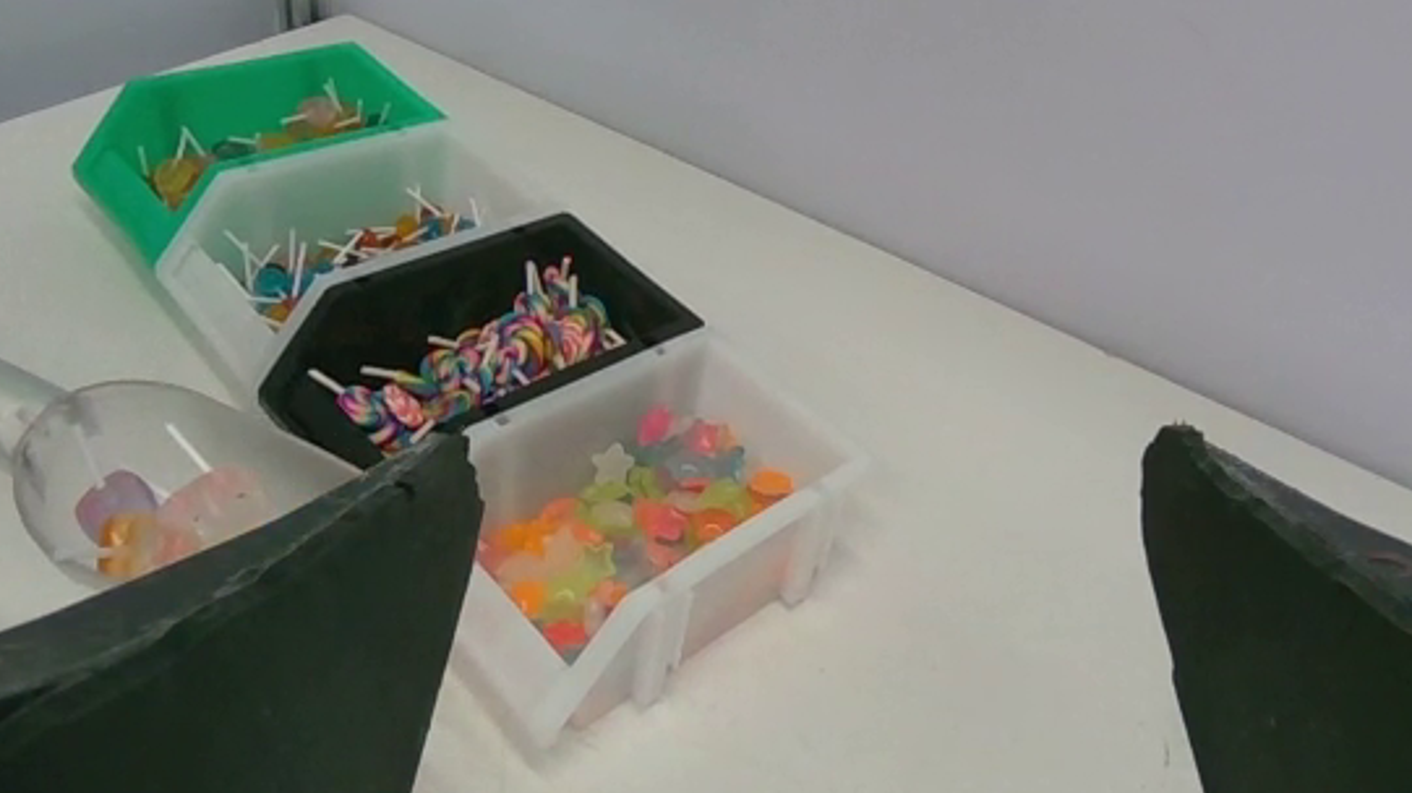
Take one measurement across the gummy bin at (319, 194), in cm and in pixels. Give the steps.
Actual size ~ 18.8 cm
Opposite edges: (181, 319), (461, 141)
Size in pixels = sqrt((461 - 181)**2 + (319 - 141)**2) = 332 px
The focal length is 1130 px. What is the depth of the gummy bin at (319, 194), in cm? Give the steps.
Distance from the camera = focal length * actual size / size in pixels = 1130 * 18.8 / 332 = 64.0 cm
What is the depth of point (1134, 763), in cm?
49.8
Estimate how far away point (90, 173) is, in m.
0.66
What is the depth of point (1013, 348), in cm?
73.6
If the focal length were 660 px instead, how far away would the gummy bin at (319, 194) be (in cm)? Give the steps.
Distance from the camera = focal length * actual size / size in pixels = 660 * 18.8 / 332 = 37.4 cm
